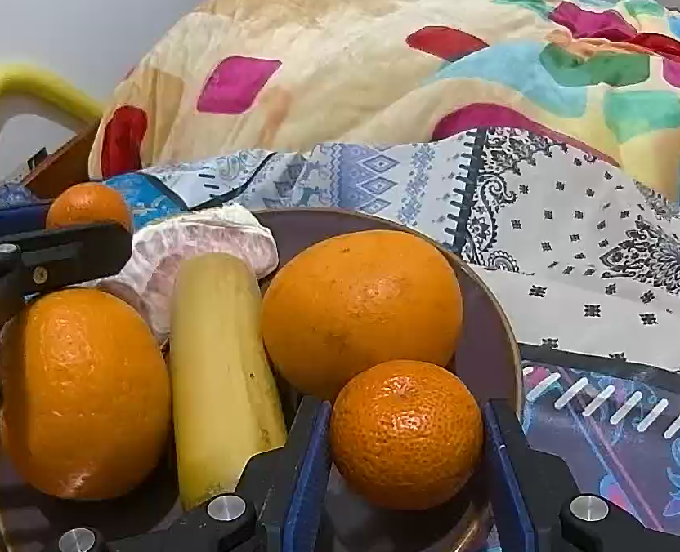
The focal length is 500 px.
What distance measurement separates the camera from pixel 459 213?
297 millimetres

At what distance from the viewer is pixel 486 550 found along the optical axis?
12.4 cm

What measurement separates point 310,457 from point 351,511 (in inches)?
1.96

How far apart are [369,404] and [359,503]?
4.6 cm

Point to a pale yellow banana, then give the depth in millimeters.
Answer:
(220, 363), 145 millimeters

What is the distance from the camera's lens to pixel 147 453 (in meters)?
0.130

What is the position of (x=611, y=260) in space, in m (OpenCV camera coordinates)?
(0.147, -0.009, 0.248)

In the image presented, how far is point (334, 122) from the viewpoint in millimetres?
439

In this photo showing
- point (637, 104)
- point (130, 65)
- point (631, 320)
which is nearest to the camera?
point (631, 320)

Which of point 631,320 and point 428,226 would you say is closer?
point 631,320

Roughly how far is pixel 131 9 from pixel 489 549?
161.9cm

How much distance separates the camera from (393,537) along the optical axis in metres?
0.120

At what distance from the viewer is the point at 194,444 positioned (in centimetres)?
12.5

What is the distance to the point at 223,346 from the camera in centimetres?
15.0

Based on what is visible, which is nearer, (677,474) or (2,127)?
(677,474)

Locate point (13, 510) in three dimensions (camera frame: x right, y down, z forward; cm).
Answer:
(-11.5, 7.8, 13.3)

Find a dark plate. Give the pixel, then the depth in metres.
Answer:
[501,339], 0.155 metres

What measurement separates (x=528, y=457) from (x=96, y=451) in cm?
10.6

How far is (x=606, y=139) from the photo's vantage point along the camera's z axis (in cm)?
35.0
